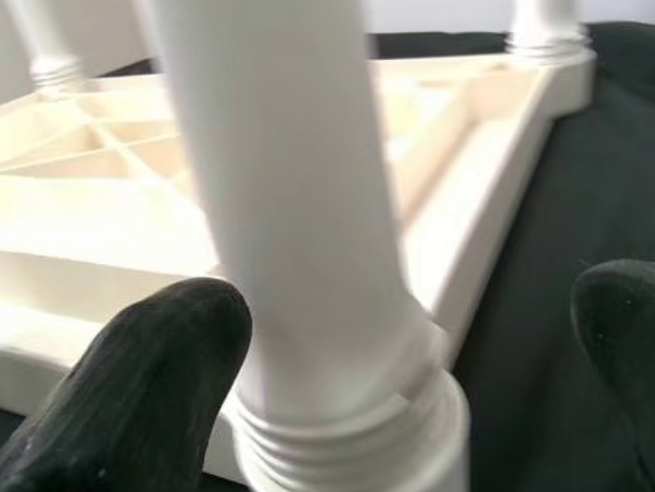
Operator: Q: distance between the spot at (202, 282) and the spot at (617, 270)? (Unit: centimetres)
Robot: roughly 6.6 centimetres
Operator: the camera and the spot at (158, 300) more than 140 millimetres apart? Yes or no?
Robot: no
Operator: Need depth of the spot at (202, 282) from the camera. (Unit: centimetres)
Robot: The spot at (202, 282) sits about 9.0 centimetres away.
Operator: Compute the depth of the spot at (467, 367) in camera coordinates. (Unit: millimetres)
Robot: Close to 191 millimetres.
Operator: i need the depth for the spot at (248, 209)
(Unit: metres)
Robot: The camera is 0.097 metres from the spot at (248, 209).
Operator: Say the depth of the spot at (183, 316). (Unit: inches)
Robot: The depth is 3.1 inches.
